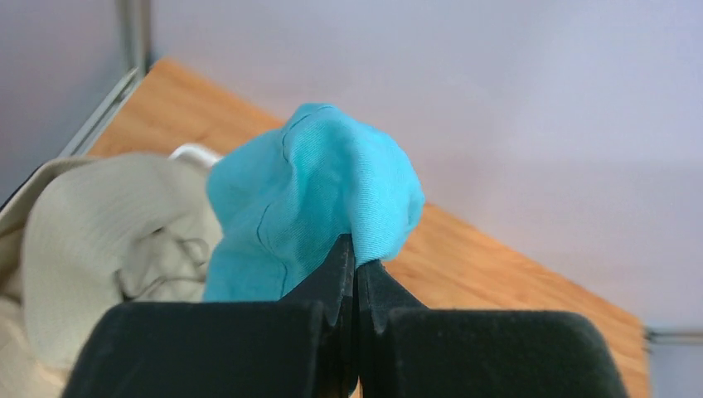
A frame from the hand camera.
Q1. Taking 94 cm as the threshold, is the point at 409,259 beyond it from the camera?
A1. no

Q2. The point at 396,26: more than 19 cm from the lens or not?
A2. yes

Q3. Which has more distance from the camera: the point at 532,363 or the point at 325,125?
A3. The point at 325,125 is more distant.

